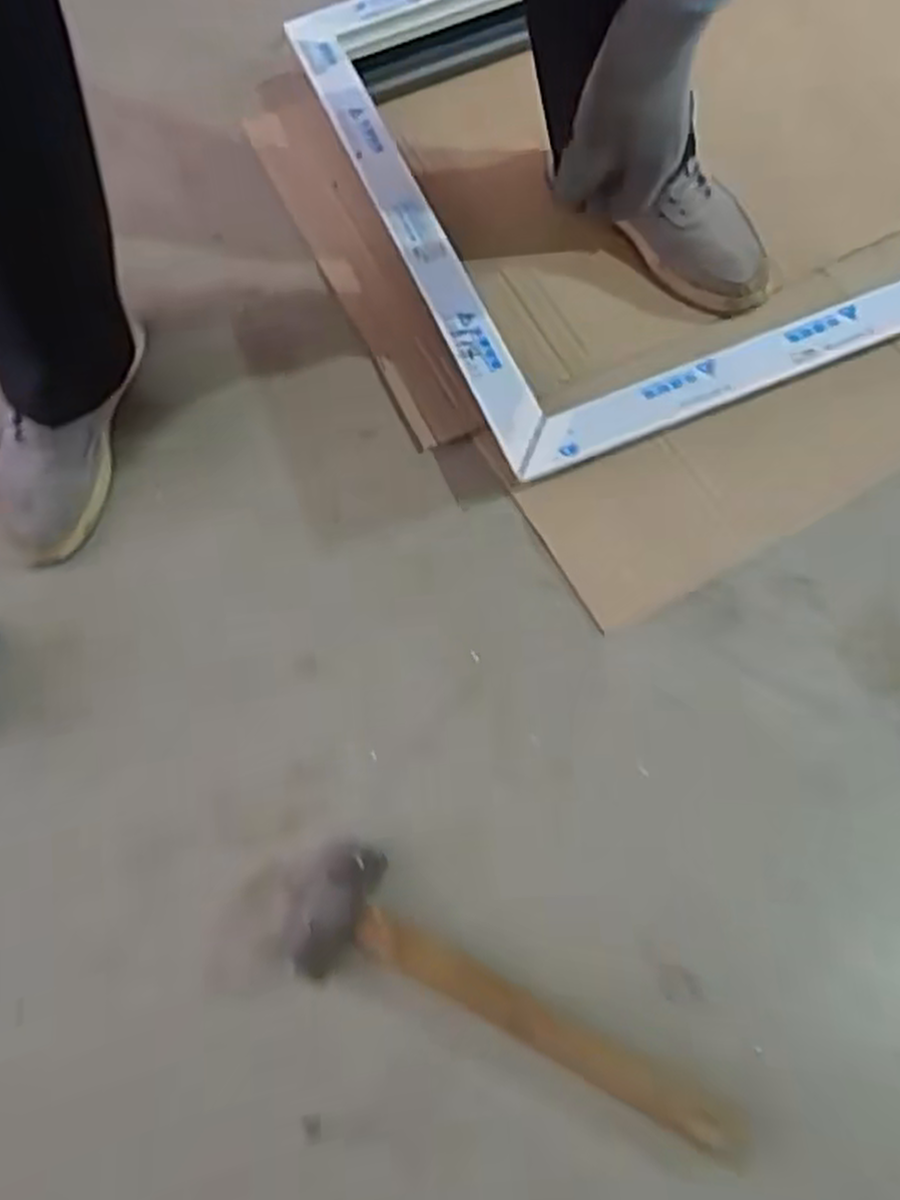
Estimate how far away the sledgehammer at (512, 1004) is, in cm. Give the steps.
Edges: (298, 927), (739, 1118)
Actual span across the line of sight: about 35.8 cm
Span in the image = sqrt((739 - 298)^2 + (1118 - 927)^2) = 481 px
Focal length: about 810 px
Distance = focal length * actual span / span in the image = 810 * 35.8 / 481 = 60.3 cm
